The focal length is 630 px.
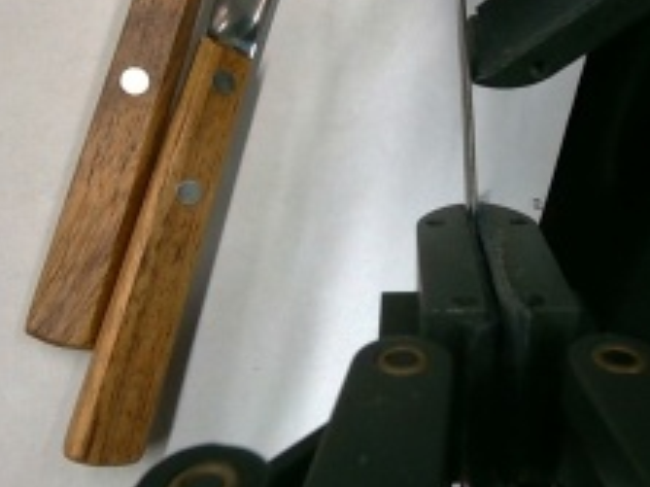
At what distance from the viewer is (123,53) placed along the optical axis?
5.78 inches

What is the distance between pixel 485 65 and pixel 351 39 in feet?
0.20

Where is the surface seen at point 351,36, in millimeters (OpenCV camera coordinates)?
(7, -55, 165)

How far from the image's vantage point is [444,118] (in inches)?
6.44

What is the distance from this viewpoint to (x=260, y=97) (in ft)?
0.54

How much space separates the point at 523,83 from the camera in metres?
0.11

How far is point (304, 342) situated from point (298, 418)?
1.8cm

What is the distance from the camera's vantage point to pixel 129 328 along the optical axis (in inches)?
5.71

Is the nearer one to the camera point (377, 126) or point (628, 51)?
point (377, 126)

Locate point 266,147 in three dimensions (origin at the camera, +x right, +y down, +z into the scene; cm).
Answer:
(-1.4, -2.5, 16.3)

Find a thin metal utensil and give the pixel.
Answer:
[467, 83]

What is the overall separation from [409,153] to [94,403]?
0.09 meters

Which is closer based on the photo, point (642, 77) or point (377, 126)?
point (377, 126)

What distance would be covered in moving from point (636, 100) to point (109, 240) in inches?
7.14

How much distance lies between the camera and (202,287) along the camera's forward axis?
16.1 cm

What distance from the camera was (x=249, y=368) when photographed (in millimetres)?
159

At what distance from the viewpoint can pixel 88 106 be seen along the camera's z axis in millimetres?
164

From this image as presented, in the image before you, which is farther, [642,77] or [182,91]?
[642,77]
